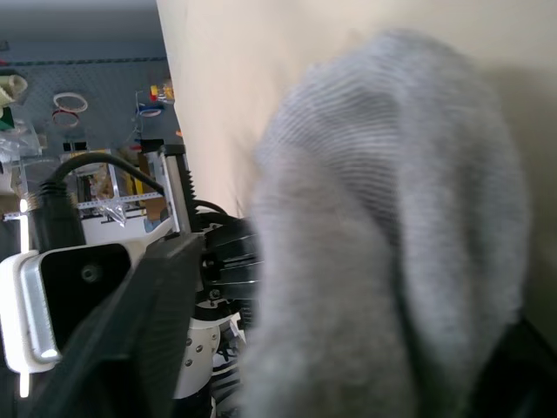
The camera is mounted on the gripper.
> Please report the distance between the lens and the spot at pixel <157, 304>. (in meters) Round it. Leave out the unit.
0.07
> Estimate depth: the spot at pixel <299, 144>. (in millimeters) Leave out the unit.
81
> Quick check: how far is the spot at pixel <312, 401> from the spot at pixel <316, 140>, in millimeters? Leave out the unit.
53
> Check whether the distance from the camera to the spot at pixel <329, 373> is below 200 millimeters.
yes
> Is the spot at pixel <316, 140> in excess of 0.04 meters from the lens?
yes
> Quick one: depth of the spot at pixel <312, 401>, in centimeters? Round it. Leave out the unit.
6
